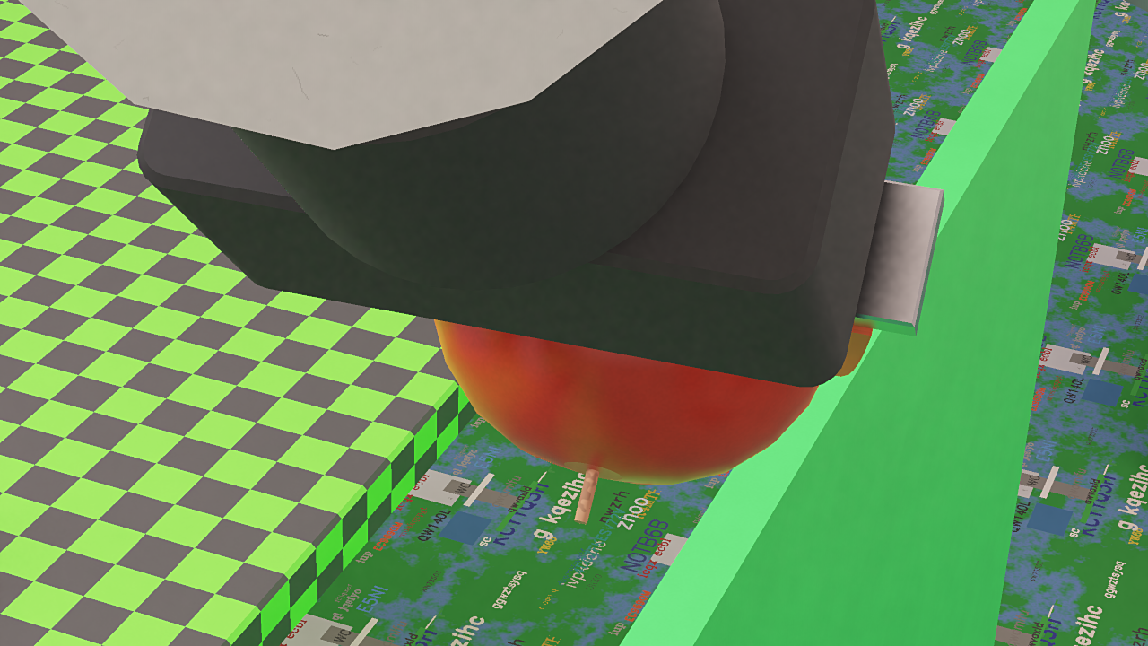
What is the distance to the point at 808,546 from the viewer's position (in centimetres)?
81.9

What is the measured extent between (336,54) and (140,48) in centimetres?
1.8

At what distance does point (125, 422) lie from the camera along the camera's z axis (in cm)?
99.2

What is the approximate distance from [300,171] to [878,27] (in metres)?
0.10

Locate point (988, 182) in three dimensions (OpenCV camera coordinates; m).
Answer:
(0.180, -0.061, 1.006)

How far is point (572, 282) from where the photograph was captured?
0.34 m

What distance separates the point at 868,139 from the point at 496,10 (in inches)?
6.16

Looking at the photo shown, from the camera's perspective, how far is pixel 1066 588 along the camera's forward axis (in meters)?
2.05

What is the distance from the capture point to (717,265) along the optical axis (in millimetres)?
322

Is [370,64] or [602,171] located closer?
[370,64]

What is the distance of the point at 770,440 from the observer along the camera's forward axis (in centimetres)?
44.0

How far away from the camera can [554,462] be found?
1.462 feet

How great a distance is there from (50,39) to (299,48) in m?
1.18

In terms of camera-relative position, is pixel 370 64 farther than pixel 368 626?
No

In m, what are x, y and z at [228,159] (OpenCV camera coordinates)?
(-0.051, -0.024, 0.342)

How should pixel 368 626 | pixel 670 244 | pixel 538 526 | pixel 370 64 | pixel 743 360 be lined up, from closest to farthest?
pixel 370 64 → pixel 670 244 → pixel 743 360 → pixel 368 626 → pixel 538 526

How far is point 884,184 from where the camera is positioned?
14.78 inches

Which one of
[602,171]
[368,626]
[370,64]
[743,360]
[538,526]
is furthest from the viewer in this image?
[538,526]

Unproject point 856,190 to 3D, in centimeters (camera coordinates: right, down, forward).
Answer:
(4.2, -2.0, 34.5)

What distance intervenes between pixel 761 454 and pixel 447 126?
0.52 metres

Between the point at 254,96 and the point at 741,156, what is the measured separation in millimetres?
145

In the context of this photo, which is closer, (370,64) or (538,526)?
(370,64)

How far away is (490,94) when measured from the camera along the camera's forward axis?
0.20 m
